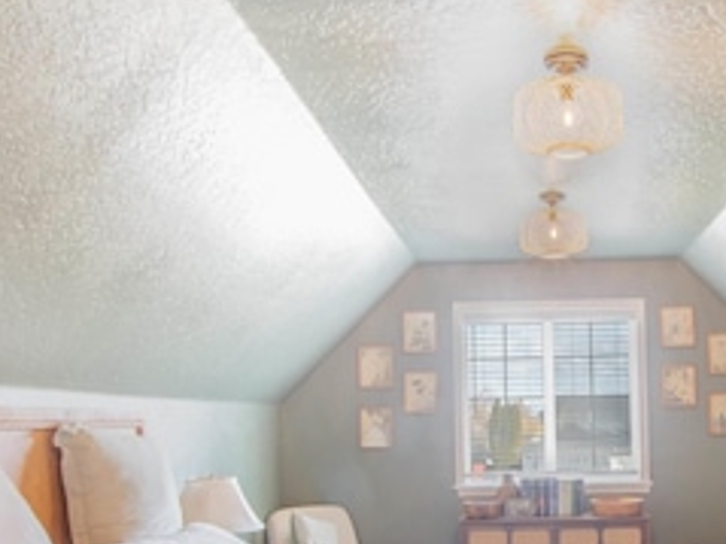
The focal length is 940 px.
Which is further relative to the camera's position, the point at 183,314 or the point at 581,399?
the point at 581,399

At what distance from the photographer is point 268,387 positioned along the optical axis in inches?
216

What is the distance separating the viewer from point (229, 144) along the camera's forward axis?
2.84 meters

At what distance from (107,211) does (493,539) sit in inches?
127

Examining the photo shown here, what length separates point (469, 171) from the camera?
146 inches

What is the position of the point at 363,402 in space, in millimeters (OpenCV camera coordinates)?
(23, 813, 5869)

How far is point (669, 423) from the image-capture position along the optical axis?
18.0ft

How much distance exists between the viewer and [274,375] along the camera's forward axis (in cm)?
537

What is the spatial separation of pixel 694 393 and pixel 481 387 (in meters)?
1.33

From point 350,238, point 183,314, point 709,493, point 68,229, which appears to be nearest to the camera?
point 68,229

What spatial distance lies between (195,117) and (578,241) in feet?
4.83

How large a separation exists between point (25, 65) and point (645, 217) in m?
3.18

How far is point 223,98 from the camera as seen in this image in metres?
2.61

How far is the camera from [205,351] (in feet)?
13.8

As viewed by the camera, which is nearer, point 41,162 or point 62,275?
point 41,162

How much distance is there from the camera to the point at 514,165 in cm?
362

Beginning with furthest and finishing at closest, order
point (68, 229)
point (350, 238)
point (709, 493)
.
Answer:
point (709, 493) > point (350, 238) > point (68, 229)

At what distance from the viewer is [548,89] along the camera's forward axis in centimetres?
218

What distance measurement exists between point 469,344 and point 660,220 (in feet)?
5.65

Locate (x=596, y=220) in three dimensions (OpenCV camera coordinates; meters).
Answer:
(1.17, -0.26, 4.60)

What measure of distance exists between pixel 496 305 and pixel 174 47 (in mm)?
3794

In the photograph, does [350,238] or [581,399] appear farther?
[581,399]

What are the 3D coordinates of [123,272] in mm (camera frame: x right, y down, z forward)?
(-692, 14, 3061)
